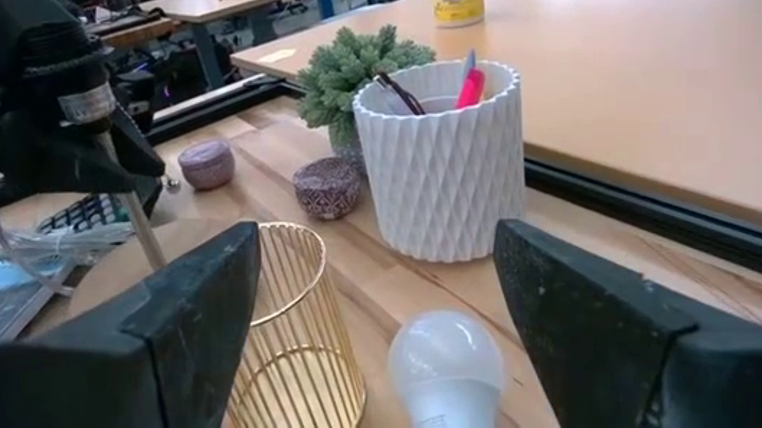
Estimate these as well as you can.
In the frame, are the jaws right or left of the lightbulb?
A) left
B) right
A
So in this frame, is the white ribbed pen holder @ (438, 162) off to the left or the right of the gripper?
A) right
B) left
A
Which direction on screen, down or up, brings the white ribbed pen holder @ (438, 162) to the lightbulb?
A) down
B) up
A
